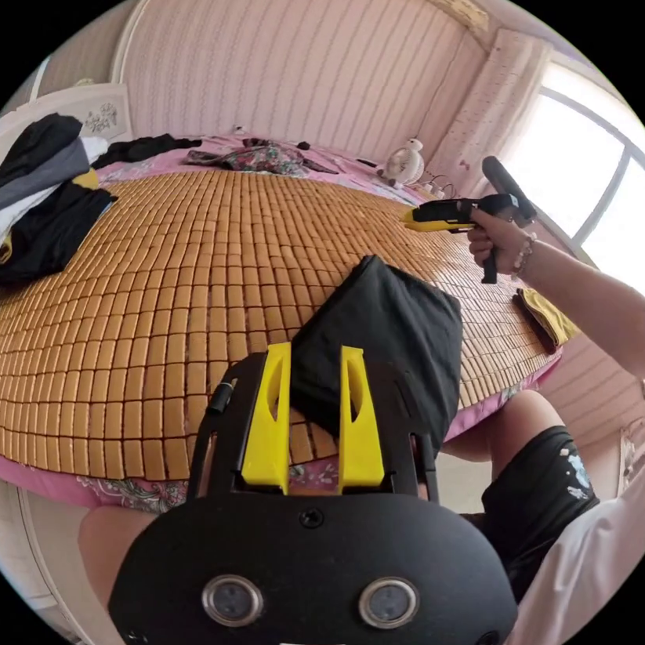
Measured in 3D, the distance from point column 498, row 305 to point column 447, row 252 is 237 mm.
For point column 178, row 421 versus point column 498, row 305, closer to the camera is point column 178, row 421.
The distance between the lens and point column 128, row 348 is 192 mm.
For point column 447, row 252 versus point column 357, row 251, the deeper object is point column 447, row 252.
Of point column 289, row 152 and point column 200, row 200, the one with the larger depth is point column 289, row 152.
In the real scene, point column 128, row 348 and point column 178, row 421 are separated by 111 mm, point to point.
Point column 289, row 152 lies at a distance from point column 200, row 200 of about 505 mm.
